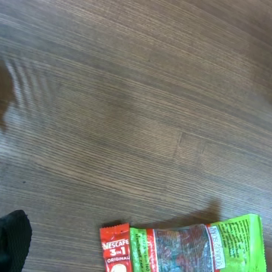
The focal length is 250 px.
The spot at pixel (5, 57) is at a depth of 288 mm.
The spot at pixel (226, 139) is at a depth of 343 mm.
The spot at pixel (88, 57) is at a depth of 310 mm.
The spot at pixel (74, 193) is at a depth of 288 mm.
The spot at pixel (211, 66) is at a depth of 350 mm.
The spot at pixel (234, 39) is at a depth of 364 mm.
